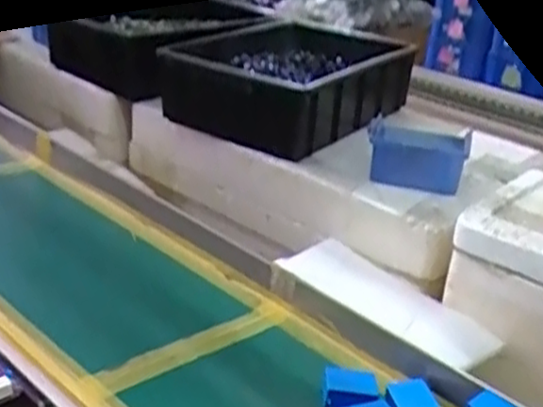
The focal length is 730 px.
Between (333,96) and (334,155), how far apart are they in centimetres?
6.2

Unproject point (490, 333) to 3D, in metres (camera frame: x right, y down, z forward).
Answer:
(0.186, 0.111, 0.613)

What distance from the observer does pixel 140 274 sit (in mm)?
1258

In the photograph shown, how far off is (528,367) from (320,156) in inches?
11.57

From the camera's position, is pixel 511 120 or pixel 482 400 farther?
pixel 511 120

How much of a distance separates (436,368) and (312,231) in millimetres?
245

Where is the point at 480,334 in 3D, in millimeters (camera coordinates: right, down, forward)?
(175, 110, 608)

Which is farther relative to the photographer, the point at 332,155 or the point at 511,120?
the point at 511,120

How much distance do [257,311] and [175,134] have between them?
0.289 meters

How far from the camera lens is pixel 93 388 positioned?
1.617 feet

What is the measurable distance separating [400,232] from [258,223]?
0.189 meters

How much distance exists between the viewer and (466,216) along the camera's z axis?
0.609 metres

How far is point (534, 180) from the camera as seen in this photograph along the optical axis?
67.7cm

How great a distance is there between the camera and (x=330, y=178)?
0.730m

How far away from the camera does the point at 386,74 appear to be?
2.798ft

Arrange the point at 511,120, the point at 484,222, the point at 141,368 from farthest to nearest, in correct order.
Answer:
the point at 511,120
the point at 484,222
the point at 141,368

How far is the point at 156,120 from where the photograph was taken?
85.3 cm

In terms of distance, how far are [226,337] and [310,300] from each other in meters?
0.073

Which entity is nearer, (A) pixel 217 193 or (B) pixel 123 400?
(B) pixel 123 400

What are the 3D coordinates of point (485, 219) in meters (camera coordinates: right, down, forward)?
(0.178, 0.014, 0.602)

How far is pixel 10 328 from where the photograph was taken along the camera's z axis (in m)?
0.580

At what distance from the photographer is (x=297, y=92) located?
705 mm

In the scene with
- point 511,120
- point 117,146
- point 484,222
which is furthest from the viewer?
point 511,120
